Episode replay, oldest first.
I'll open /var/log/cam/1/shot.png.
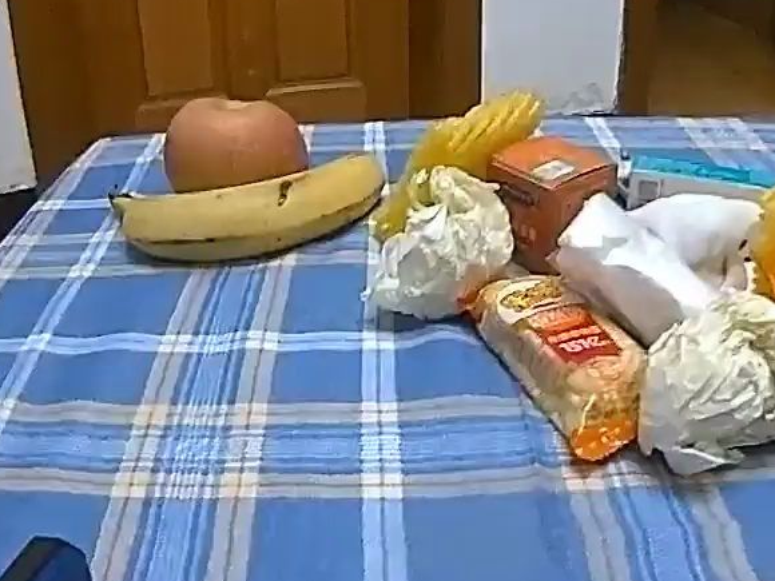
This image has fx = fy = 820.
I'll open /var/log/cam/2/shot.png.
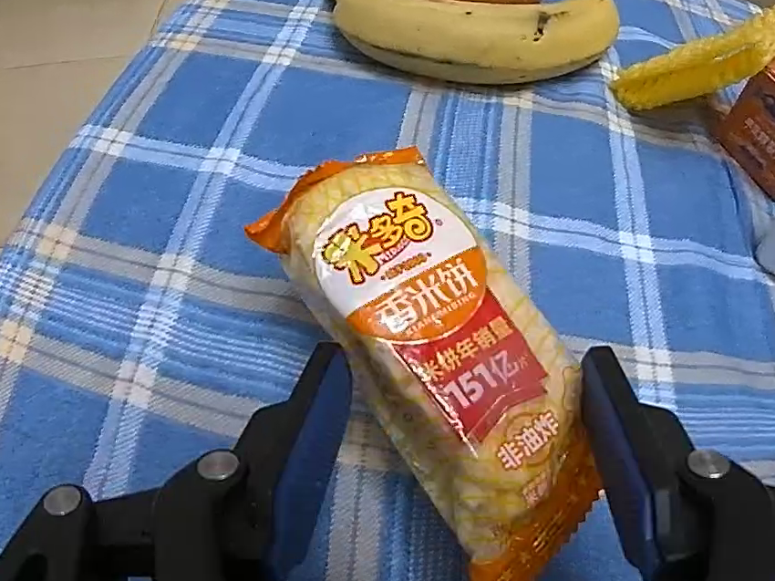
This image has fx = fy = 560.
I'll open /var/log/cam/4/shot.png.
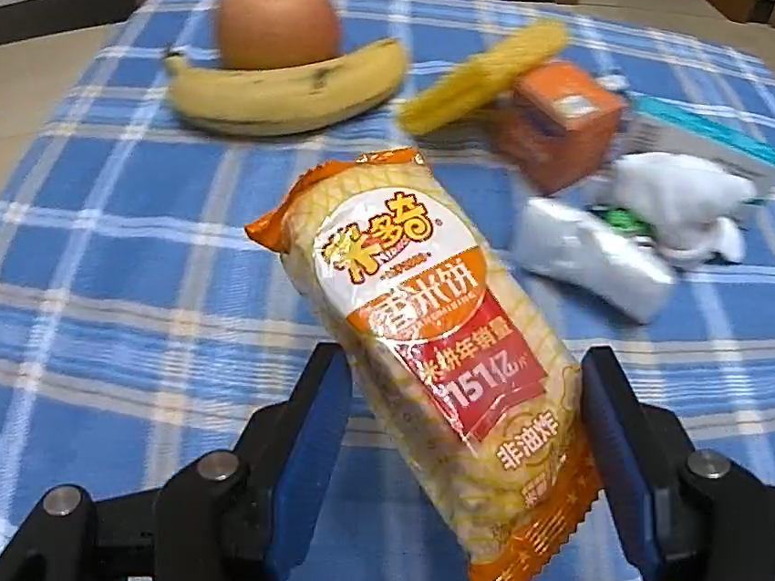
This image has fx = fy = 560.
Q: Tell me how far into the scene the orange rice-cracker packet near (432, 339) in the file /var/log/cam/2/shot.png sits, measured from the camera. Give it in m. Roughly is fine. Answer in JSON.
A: {"result_m": 0.11}
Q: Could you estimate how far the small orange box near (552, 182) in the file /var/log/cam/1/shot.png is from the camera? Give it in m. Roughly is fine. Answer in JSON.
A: {"result_m": 0.35}
